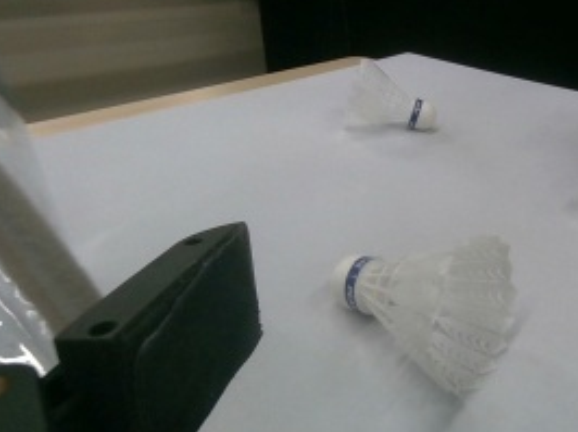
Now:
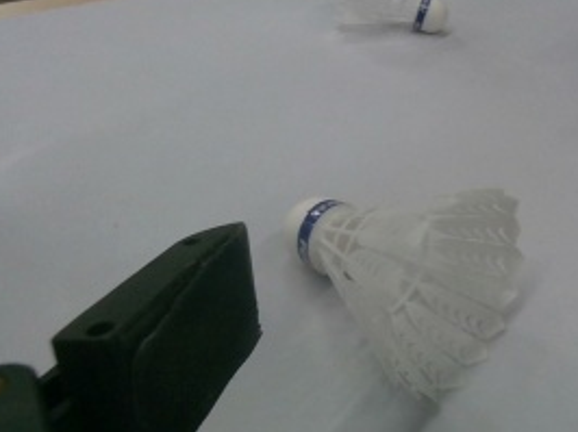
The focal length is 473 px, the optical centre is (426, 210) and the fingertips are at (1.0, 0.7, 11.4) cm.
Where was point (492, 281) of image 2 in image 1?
[494, 311]
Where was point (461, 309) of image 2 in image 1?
[472, 335]
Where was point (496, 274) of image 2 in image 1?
[497, 306]
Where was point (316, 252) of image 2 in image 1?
[360, 294]
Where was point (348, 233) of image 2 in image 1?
[388, 276]
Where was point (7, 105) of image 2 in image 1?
[87, 197]
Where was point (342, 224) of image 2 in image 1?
[381, 270]
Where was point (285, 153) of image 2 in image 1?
[320, 226]
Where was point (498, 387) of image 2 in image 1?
[507, 388]
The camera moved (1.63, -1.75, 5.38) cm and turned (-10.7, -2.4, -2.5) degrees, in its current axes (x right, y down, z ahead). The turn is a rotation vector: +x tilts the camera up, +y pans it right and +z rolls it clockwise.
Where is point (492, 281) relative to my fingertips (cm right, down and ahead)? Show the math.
Match in image 1: (494, 311)
Lens distortion: small
Without the rotation = (494, 311) rotated by (10.7, 2.4, 2.5) degrees = (510, 225)
Parallax in y = 225 - 281 = -56 px
Pixels from centre = 225 - 210 = 15 px
Depth = (focal length * move down - pixels from centre * move ahead) / parallax = (473 * (-1.75) - 15 * 5.38) / (-56) = (-827.75 - 80.7) / (-56) = -908.45 / (-56) = 16.2 cm
Right of the camera = (x - centre x) * depth / focal length = (492 - 426) * 16.2 / 473 = 2.3 cm
Down from the camera = (y - centre y) * depth / focal length = (281 - 210) * 16.2 / 473 = 2.4 cm
Offset = (right, down, depth) - fingertips = (2.3, 2.4, 16.2) - (1.0, 0.7, 11.4) = (1.3, 1.7, 4.8) cm
Would closing now pinch that exact spot? no
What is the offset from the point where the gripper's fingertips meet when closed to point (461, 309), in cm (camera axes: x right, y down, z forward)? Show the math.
Match in image 1: (472, 335)
Lens distortion: small
Without the rotation = (472, 335) rotated by (10.7, 2.4, 2.5) degrees = (487, 247)
Parallax in y = 247 - 309 = -62 px
Pixels from centre = 247 - 210 = 37 px
Depth = (focal length * move down - pixels from centre * move ahead) / parallax = (473 * (-1.75) - 37 * 5.38) / (-62) = (-827.75 - 199.06) / (-62) = -1026.81 / (-62) = 16.6 cm
Right of the camera = (x - centre x) * depth / focal length = (461 - 426) * 16.6 / 473 = 1.2 cm
Down from the camera = (y - centre y) * depth / focal length = (309 - 210) * 16.6 / 473 = 3.5 cm
Offset = (right, down, depth) - fingertips = (1.2, 3.5, 16.6) - (1.0, 0.7, 11.4) = (0.2, 2.8, 5.2) cm
Would closing now pinch that exact spot? no
